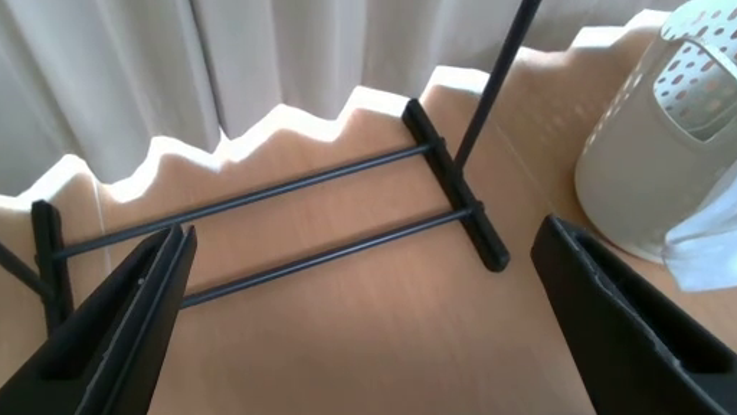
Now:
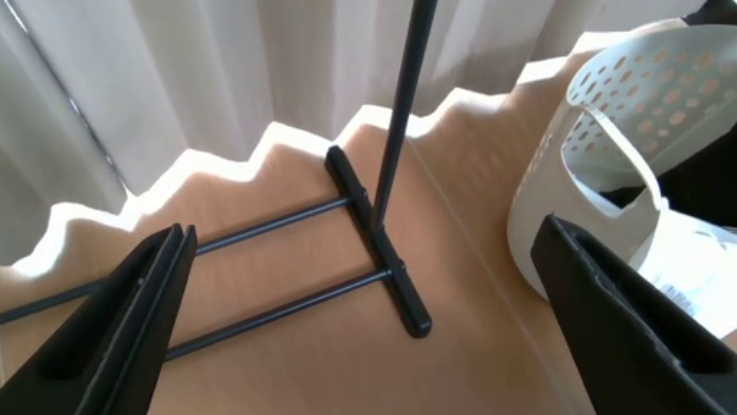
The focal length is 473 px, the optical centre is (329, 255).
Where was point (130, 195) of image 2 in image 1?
[224, 138]
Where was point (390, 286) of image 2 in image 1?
[469, 223]
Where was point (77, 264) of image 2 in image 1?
[173, 193]
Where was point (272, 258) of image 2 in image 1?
[357, 197]
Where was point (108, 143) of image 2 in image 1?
[225, 75]
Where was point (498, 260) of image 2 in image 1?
[566, 207]
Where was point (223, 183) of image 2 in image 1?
[308, 129]
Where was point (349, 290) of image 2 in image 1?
[430, 226]
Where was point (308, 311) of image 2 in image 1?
[393, 244]
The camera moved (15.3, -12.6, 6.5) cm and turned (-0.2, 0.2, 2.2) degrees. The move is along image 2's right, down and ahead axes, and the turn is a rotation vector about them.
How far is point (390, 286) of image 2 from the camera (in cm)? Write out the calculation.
In image 1: (469, 223)
Lens distortion: small
With the camera's turn undone = (469, 223) rotated by (0.2, -0.2, -2.2) degrees = (466, 216)
Parallax in x = 466 − 390 = 76 px
Pixels from centre = 466 − 329 = 137 px
Depth = (focal length × move right − pixels from centre × move ahead) ÷ parallax = (473 × 15.3 − 137 × 6.5) ÷ 76 = (7236.9 − 890.5) ÷ 76 = 6346.4 ÷ 76 = 83.5 cm
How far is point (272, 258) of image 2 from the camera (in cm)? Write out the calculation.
In image 1: (357, 197)
Lens distortion: small
With the camera's turn undone = (357, 197) rotated by (0.2, -0.2, -2.2) degrees = (353, 194)
Parallax in x = 353 − 272 = 81 px
Pixels from centre = 353 − 329 = 24 px
Depth = (focal length × move right − pixels from centre × move ahead) ÷ parallax = (473 × 15.3 − 24 × 6.5) ÷ 81 = (7236.9 − 156) ÷ 81 = 7080.9 ÷ 81 = 87.4 cm
